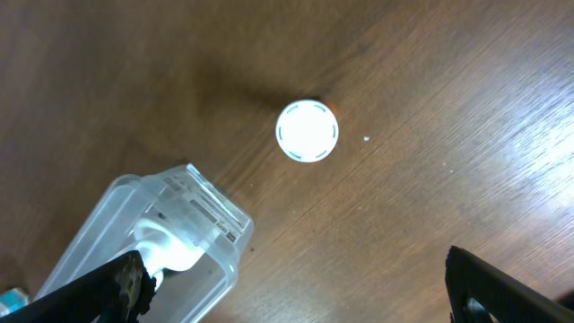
How far laterally do the gripper fingers have to travel to be aligned with the white cap at x=308, y=126?

I'd say 0.022 meters right.

Distance the end effector must still advance to draw even with the white cap at x=308, y=126?

About 0.199 meters, forward only.

